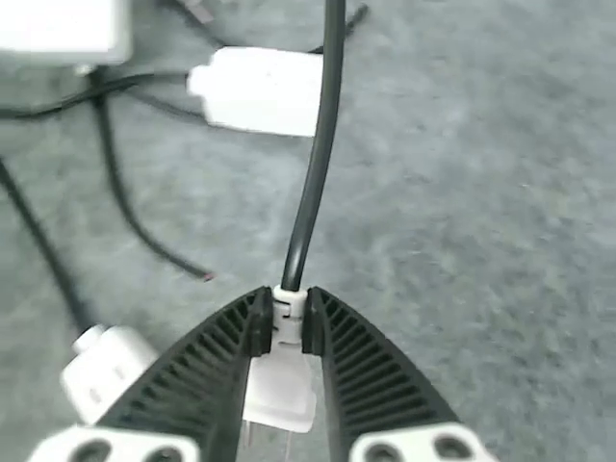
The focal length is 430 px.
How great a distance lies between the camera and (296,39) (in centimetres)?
20.6

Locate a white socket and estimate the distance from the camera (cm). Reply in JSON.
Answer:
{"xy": [255, 89], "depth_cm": 17.9}

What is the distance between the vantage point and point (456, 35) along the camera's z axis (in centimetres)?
20.8

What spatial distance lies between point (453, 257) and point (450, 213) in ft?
0.067

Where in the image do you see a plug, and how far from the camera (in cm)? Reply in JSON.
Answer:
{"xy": [280, 390], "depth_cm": 12.6}

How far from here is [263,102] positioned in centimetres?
17.9

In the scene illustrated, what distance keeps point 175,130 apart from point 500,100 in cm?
15.2

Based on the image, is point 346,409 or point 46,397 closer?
point 346,409

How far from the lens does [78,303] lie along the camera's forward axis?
0.632 ft

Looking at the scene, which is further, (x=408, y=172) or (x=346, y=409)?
(x=408, y=172)

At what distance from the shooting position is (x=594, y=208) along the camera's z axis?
7.92 inches

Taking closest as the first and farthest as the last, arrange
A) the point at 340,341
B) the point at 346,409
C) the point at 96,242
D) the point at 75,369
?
1. the point at 346,409
2. the point at 340,341
3. the point at 75,369
4. the point at 96,242

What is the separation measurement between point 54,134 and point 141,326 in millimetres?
97

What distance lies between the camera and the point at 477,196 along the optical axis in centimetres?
20.1

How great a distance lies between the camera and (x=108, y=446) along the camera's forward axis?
0.071m

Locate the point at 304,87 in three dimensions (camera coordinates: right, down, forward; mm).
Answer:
(-5, -60, 180)

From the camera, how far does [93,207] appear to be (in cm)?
19.7

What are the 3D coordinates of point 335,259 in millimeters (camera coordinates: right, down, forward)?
(8, 13, 197)

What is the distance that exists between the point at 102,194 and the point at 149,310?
2.23 inches
